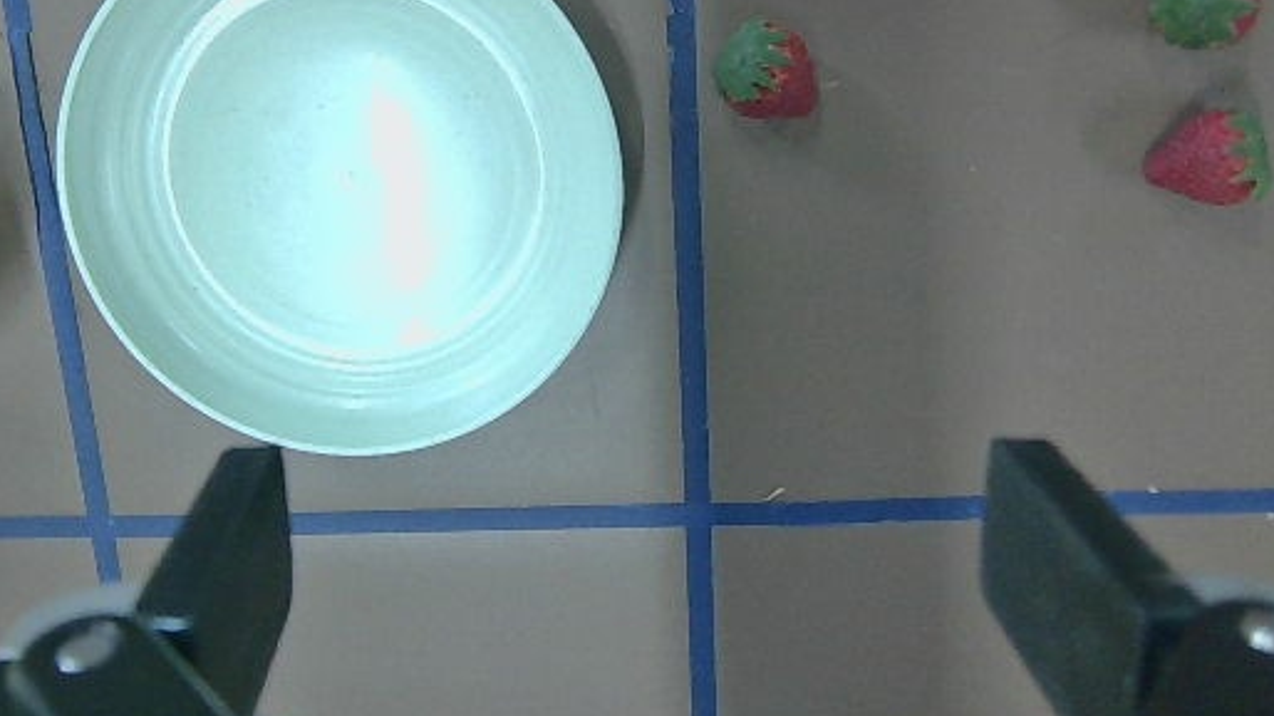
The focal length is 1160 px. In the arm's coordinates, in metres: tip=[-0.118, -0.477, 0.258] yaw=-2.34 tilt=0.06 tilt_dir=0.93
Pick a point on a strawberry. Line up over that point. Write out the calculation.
Strawberry: at (1210, 159)
Going straight down, the gripper lands at: (644, 142)
Gap right in the image ≈ 0.180 m
Gap up in the image ≈ -0.002 m
Image right, in the arm's axes = (cos(yaw), sin(yaw)) = (cos(-2.34), sin(-2.34)) = (-0.696, -0.718)
Image up, in the arm's axes = (-sin(yaw), cos(yaw)) = (0.718, -0.696)
Move = gap right * image right + gap up * image up = 0.180 * (-0.696, -0.718) + (-0.002) * (0.718, -0.696) = (-0.127, -0.128) m
Target = tip + move = (-0.118, -0.477) + (-0.127, -0.128) = (-0.245, -0.605) m
Length of the move = sqrt((-0.127)^2 + (-0.128)^2) = 0.180 m
Lined up before the move (within 0.02 m)? 0.180 >= 0.02, so no
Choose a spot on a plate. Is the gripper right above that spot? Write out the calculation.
Plate: at (340, 179)
Going straight down, the gripper lands at: (644, 142)
Gap right in the image ≈ -0.109 m
Gap up in the image ≈ -0.012 m
Image right, in the arm's axes = (cos(yaw), sin(yaw)) = (cos(-2.34), sin(-2.34)) = (-0.696, -0.718)
Image up, in the arm's axes = (-sin(yaw), cos(yaw)) = (0.718, -0.696)
Move = gap right * image right + gap up * image up = -0.109 * (-0.696, -0.718) + (-0.012) * (0.718, -0.696) = (0.067, 0.087) m
Target = tip + move = (-0.118, -0.477) + (0.067, 0.087) = (-0.051, -0.390) m
Length of the move = sqrt(0.067^2 + 0.087^2) = 0.110 m
Lined up (within 0.02 m)? 0.110 >= 0.02, so no
